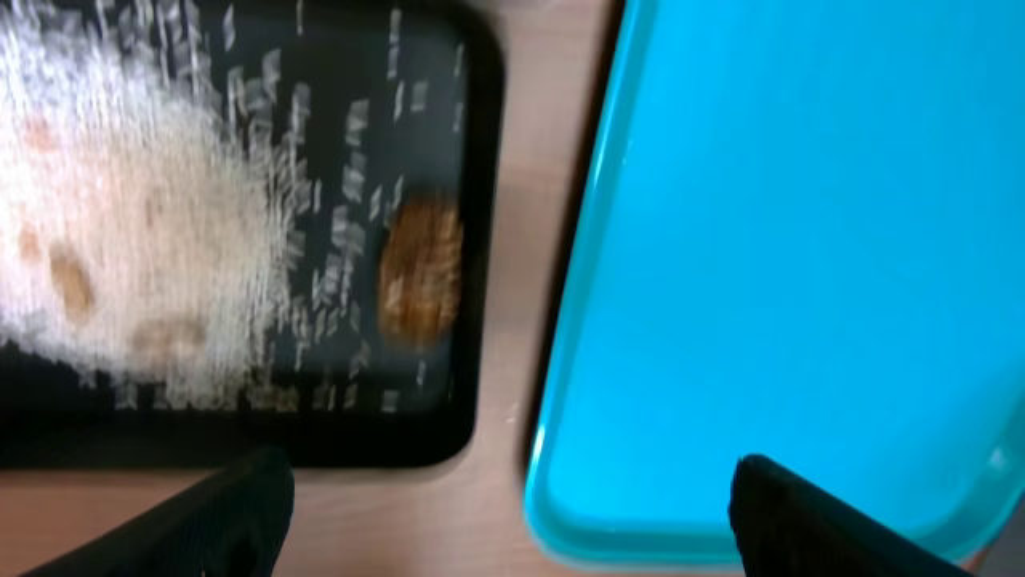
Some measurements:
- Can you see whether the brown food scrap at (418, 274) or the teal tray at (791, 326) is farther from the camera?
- The teal tray is the farther one.
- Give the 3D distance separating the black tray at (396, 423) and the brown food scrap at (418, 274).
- Close to 8.1 centimeters.
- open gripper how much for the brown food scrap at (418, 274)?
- Somewhere near 3.2 centimeters.
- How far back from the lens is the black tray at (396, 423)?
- Depth: 24.6 centimeters.
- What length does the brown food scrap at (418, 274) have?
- It's about 6.1 centimeters long.
